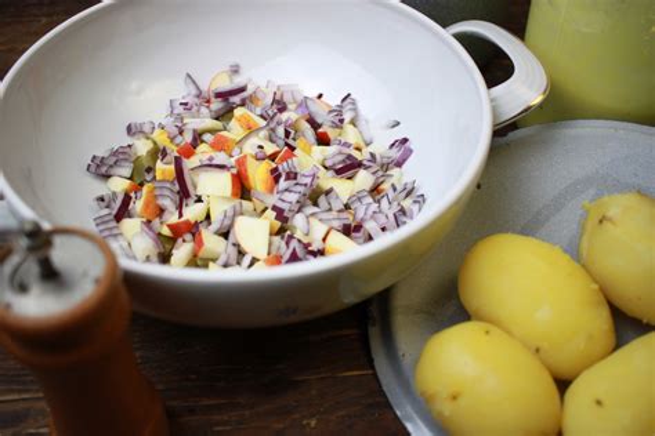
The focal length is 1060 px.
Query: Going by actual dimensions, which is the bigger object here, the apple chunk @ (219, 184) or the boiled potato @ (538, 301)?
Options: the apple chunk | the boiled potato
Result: the boiled potato
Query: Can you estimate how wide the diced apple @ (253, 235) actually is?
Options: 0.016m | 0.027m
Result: 0.016m
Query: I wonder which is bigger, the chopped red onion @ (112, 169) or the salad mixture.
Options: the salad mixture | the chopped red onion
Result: the salad mixture
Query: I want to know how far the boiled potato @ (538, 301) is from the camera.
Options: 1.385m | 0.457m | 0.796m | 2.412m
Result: 0.457m
